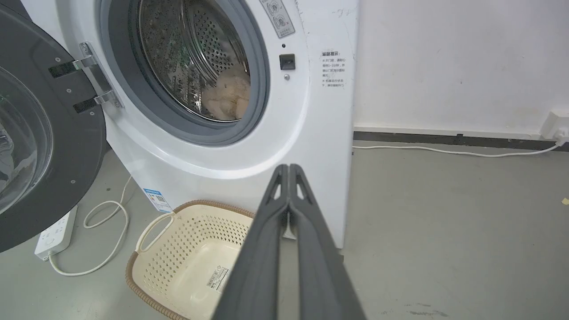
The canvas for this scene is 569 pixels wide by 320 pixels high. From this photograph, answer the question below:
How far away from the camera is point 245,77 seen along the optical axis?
2.034 feet

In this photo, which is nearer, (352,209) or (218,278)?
(218,278)

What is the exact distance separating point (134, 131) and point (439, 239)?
2.681 feet

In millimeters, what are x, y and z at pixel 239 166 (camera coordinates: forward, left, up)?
(485, 95, -21)

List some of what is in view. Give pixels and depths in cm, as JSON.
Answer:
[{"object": "grey floor", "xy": [444, 222], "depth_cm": 59.1}, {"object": "white power strip", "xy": [56, 233], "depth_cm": 68.2}]

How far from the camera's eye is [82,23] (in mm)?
381

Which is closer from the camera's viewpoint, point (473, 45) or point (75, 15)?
point (75, 15)

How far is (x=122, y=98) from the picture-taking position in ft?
1.54

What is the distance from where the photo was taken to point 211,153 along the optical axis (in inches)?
19.25

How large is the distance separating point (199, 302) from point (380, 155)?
759 mm

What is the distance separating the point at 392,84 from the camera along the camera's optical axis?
2.504 ft

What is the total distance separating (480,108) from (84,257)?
1384 mm

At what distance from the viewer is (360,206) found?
0.68 meters

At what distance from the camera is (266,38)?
0.31 meters

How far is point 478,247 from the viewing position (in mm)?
524

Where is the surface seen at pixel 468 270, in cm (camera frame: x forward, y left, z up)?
(48.7, -43.7, -26.7)

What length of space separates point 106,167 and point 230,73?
33.69 inches

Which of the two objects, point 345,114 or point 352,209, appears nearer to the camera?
point 345,114
